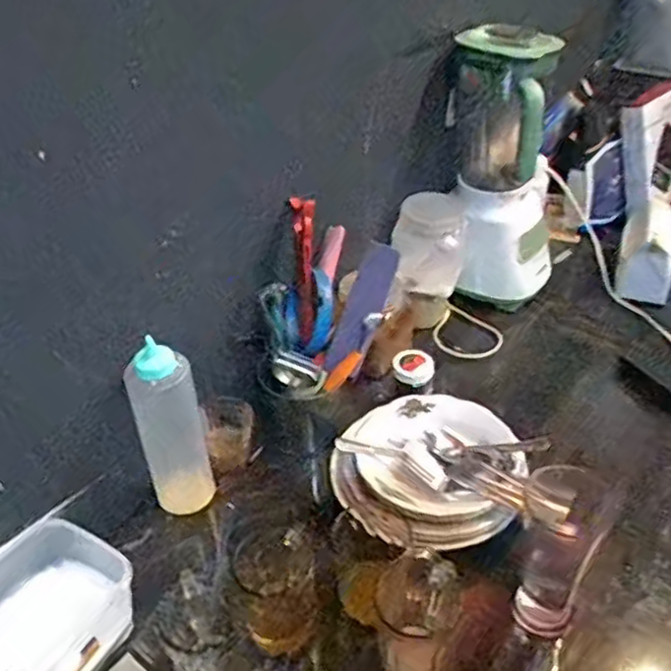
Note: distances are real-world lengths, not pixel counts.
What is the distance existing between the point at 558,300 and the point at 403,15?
536 mm

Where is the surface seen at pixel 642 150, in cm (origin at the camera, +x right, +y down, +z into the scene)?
(56.9, -34.3, 130.6)

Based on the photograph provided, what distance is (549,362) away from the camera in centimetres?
108.6

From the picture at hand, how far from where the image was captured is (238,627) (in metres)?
0.697

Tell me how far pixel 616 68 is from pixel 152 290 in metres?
1.038

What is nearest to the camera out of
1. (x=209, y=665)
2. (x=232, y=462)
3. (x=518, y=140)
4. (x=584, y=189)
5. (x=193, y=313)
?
(x=209, y=665)

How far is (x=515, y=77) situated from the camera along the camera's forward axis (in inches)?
35.97

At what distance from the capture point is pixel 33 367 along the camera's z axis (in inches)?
28.29

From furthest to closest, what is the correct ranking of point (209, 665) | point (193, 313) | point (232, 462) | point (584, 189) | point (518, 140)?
point (584, 189), point (518, 140), point (232, 462), point (193, 313), point (209, 665)

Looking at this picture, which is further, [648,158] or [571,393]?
[648,158]

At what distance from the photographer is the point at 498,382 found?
110.1cm

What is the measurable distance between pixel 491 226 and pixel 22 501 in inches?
29.76

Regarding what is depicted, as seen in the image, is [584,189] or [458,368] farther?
[584,189]

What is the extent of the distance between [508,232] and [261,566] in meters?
0.659

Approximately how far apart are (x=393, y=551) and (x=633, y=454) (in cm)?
46.4

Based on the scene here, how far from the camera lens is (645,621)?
2.387 feet

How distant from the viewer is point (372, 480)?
0.795 metres

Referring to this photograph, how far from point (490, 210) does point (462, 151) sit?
0.327 ft

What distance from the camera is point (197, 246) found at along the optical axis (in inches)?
30.38

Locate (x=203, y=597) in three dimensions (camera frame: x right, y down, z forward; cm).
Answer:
(-13.2, 26.1, 70.2)

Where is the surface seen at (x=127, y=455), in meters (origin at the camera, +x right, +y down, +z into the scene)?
(-0.235, 0.135, 0.797)

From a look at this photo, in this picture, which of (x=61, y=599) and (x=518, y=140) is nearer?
(x=61, y=599)

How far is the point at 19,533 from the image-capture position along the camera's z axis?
72.7 centimetres
